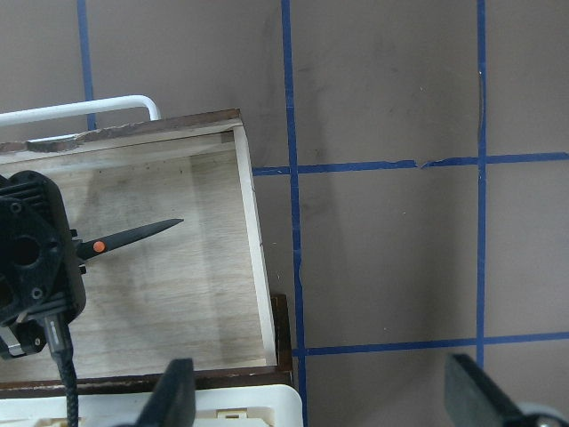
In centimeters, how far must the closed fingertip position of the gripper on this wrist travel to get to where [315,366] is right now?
41.1

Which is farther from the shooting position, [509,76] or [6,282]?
[509,76]

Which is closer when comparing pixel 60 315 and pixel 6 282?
pixel 6 282

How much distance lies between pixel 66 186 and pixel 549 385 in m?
0.649

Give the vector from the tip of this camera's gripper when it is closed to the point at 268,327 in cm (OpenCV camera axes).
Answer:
(-2.9, 4.3, 20.3)

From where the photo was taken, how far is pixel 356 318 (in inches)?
21.16

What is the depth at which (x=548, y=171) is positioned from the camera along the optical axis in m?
0.522

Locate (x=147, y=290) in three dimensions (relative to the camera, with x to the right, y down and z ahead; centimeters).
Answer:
(-13.9, 7.8, 40.0)

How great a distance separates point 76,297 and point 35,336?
6.3 cm

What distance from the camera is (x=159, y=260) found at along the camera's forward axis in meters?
0.401

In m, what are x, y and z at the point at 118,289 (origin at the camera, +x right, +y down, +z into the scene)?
(-0.167, 0.077, 0.401)

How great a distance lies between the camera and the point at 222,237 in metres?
0.402

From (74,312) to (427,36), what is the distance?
0.476m

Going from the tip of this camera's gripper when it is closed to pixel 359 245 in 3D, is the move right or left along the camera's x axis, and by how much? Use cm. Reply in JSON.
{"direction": "right", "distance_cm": 7.9}

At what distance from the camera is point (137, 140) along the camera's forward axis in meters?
0.358

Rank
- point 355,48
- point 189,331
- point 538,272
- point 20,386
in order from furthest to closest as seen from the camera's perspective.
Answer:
point 538,272 → point 355,48 → point 189,331 → point 20,386

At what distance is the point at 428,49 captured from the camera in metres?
0.501

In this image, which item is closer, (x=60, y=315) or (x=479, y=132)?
(x=60, y=315)

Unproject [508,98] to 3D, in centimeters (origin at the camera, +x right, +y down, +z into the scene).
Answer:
(27.2, -14.0, 51.0)

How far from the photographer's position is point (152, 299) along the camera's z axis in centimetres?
40.0

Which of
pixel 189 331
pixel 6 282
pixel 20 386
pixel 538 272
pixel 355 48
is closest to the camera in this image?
pixel 6 282

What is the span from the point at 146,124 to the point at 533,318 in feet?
1.748

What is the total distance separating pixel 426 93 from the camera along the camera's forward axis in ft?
1.664

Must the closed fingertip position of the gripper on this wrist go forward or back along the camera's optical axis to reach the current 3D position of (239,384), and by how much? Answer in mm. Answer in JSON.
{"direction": "forward", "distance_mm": 161}

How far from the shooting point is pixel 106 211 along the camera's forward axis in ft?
1.324

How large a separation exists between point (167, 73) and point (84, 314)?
290mm

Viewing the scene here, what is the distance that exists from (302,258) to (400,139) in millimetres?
194
